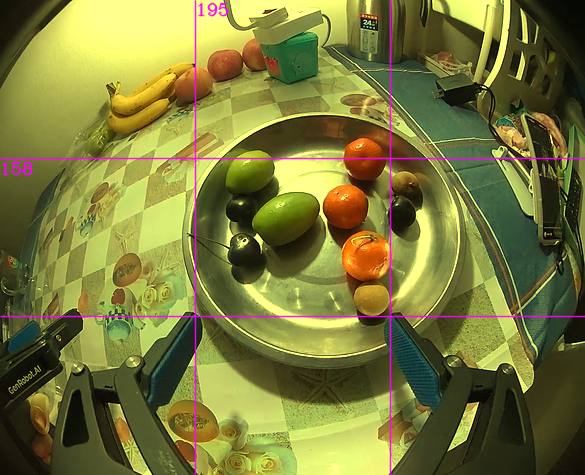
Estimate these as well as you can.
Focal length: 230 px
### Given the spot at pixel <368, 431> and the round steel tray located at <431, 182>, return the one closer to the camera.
spot at pixel <368, 431>

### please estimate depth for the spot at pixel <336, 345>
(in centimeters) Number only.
13.7

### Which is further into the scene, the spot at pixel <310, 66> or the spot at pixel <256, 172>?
spot at pixel <310, 66>

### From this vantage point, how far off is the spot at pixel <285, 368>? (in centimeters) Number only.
15.1

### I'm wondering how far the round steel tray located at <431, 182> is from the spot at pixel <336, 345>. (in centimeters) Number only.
16.3

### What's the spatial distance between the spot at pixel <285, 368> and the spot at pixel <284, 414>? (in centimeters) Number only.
3.7

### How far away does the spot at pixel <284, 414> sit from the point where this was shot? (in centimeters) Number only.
13.4

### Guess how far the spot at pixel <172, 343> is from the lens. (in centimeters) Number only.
7.7

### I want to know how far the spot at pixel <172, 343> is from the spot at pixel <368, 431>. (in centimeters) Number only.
14.6

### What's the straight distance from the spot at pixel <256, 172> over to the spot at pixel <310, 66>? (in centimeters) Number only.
26.3

